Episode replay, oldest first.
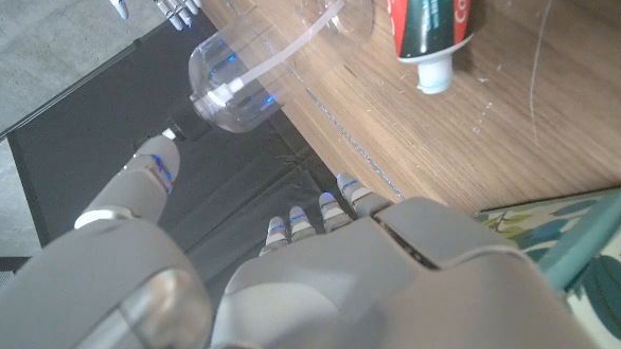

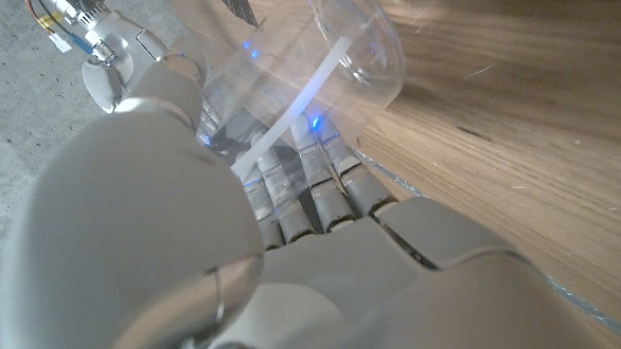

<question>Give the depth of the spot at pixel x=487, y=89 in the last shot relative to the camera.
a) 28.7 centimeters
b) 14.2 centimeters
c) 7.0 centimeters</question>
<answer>b</answer>
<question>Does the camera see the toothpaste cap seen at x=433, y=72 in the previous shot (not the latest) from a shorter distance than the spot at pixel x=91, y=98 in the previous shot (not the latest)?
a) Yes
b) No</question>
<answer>a</answer>
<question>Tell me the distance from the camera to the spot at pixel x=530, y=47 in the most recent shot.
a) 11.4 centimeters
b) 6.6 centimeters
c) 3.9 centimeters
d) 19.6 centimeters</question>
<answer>a</answer>
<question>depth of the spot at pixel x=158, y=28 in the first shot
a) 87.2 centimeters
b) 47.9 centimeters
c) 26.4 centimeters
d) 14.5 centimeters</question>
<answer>a</answer>
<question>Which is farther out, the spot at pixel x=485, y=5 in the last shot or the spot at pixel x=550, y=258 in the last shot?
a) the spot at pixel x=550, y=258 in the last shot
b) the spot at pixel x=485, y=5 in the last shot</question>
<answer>a</answer>
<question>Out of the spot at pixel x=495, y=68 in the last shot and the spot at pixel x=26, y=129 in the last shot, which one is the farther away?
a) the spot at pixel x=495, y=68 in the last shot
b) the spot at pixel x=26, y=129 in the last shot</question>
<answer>b</answer>
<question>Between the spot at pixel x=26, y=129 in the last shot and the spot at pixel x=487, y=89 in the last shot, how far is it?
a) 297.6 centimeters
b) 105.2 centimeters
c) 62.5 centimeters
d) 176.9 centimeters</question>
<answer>b</answer>
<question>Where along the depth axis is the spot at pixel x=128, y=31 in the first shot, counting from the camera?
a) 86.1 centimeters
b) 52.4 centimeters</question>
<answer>a</answer>
